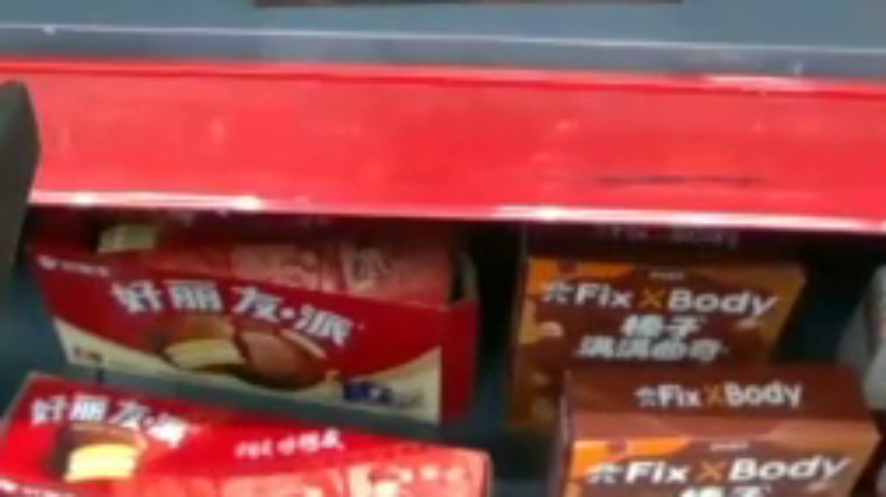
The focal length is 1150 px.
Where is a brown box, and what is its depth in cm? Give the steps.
Location: (712, 456)
Endpoints: (555, 484), (852, 484)
Size in the image = 852 − 555 = 297 px
Physical size ≈ 13.8 cm
Distance = focal length × physical size ÷ size in the image = 1150 × 13.8 ÷ 297 = 53.4 cm
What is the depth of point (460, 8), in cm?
30.7
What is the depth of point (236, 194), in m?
0.316
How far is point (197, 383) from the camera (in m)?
0.696
